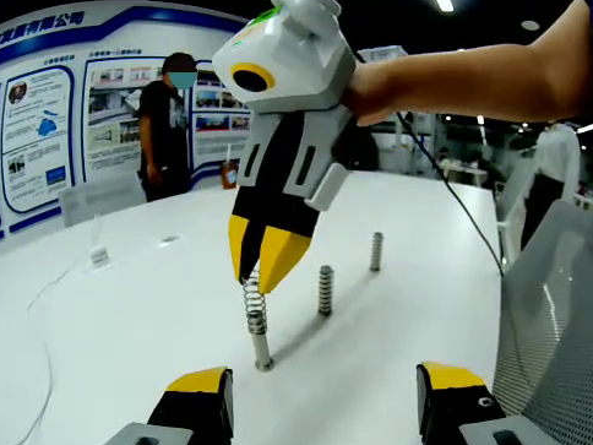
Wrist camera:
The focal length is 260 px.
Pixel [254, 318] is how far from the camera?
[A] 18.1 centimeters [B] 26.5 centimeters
[A]
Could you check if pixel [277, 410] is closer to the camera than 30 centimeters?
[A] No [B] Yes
[B]
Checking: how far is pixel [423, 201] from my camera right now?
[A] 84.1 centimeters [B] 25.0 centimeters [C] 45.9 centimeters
[A]
